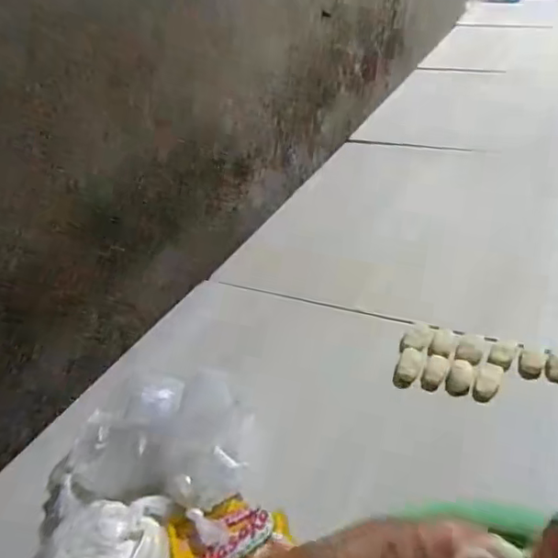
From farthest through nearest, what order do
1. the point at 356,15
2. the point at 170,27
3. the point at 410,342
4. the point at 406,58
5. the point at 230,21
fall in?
1. the point at 406,58
2. the point at 356,15
3. the point at 230,21
4. the point at 170,27
5. the point at 410,342

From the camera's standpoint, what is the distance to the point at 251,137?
146.2cm

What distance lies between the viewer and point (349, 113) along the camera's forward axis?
1950 mm

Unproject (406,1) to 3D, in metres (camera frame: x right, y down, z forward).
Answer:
(0.584, -1.275, 2.335)

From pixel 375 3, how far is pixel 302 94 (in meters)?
0.83

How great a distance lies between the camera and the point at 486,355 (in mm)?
546

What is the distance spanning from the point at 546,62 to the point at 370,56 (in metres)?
0.84

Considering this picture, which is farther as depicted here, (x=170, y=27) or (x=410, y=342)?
(x=170, y=27)

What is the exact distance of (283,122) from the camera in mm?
1564

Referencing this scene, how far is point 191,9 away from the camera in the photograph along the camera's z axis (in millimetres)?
1239

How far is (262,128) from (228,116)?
13.4cm

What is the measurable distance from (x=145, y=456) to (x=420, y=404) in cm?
25.4

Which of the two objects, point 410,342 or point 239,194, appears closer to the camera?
point 410,342

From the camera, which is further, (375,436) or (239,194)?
(239,194)

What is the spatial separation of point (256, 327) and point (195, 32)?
2.880ft

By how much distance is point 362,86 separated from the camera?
79.04 inches

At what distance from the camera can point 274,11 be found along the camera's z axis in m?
1.48

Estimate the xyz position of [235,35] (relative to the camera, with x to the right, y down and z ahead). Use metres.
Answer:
(-0.115, -0.646, 1.386)

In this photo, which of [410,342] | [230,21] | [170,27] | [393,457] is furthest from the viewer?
[230,21]

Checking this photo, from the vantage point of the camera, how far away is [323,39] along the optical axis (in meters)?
1.65

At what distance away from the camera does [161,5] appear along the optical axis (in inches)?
45.83

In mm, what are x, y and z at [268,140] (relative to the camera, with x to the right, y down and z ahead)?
(-28, -393, 1510)
